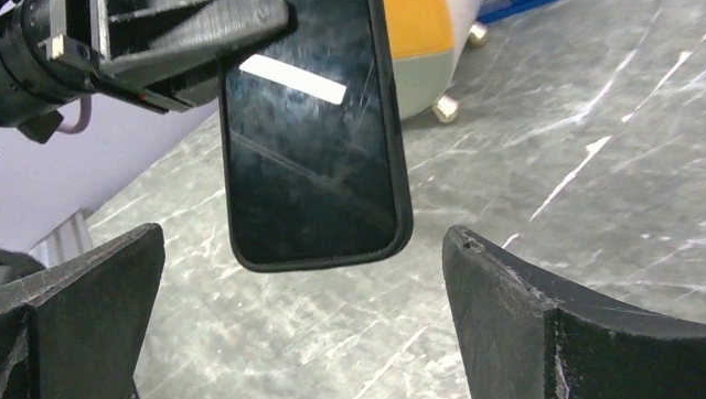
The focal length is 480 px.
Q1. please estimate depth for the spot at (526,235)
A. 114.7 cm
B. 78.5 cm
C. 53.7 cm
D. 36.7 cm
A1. D

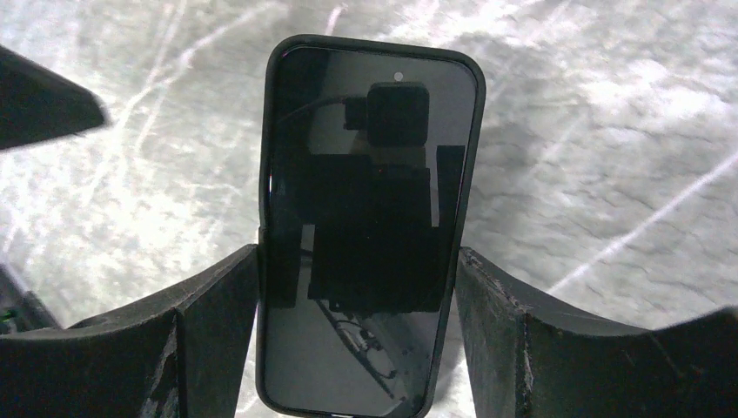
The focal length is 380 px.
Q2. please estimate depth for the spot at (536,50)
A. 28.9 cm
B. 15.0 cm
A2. B

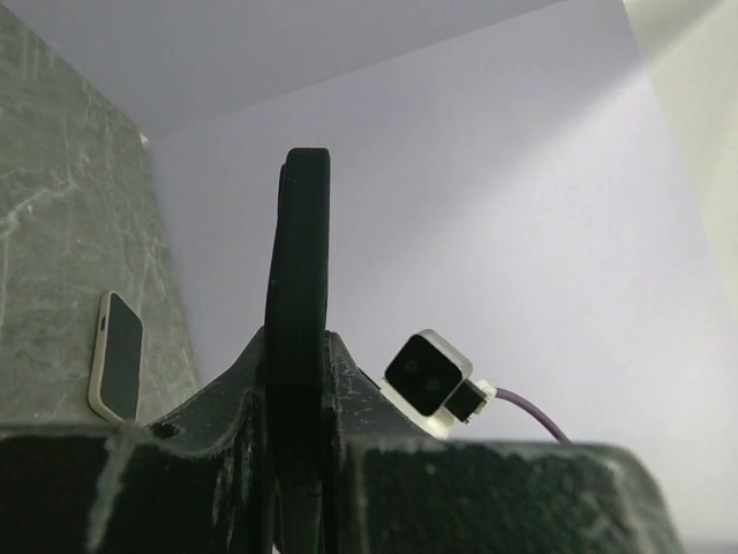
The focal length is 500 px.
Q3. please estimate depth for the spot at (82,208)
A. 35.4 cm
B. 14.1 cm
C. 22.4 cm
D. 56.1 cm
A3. D

